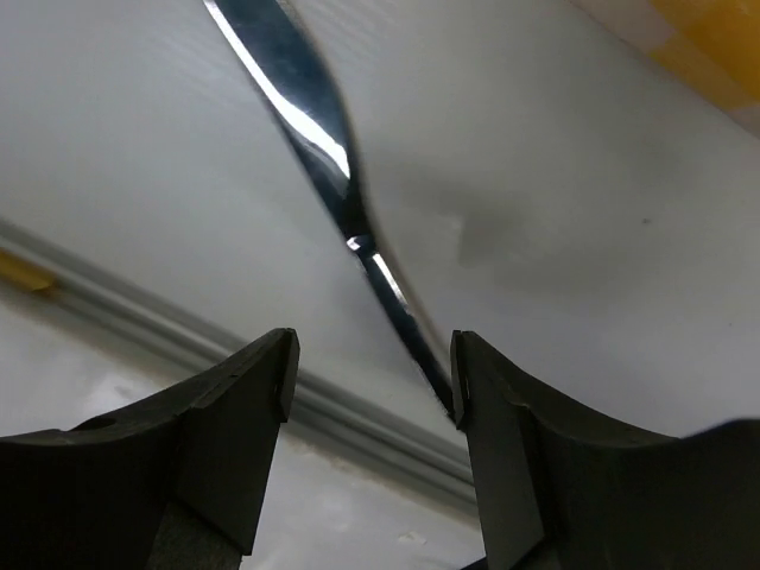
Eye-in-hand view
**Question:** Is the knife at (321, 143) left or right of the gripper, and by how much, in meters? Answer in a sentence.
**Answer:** Measured sideways from the fingers, the position of the knife at (321, 143) is 0.017 m left.

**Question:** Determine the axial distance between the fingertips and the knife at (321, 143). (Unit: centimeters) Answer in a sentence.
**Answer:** The gripper's remaining advance to be level with the knife at (321, 143) is 4.9 cm.

